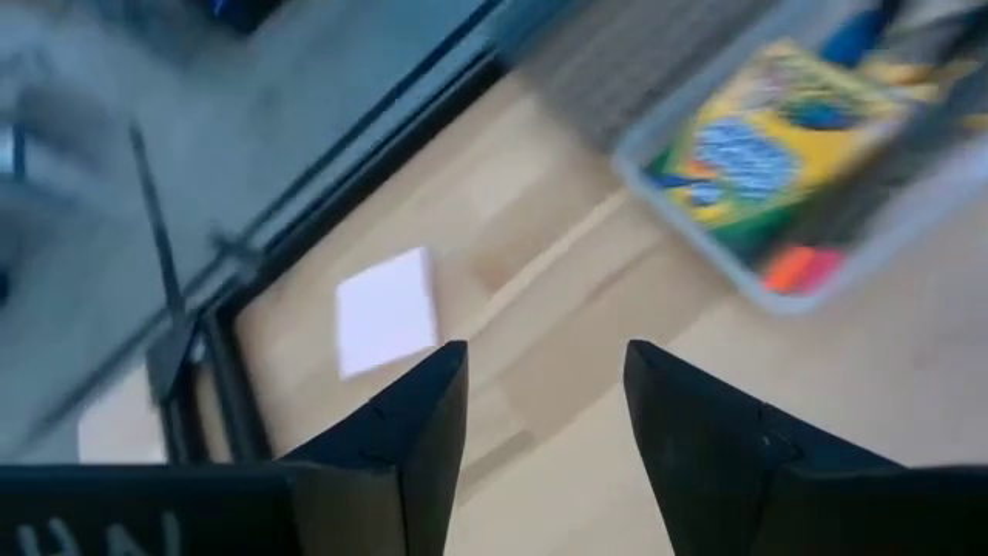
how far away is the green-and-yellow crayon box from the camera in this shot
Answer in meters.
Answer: 0.243
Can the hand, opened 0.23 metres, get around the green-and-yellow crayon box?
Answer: Yes.
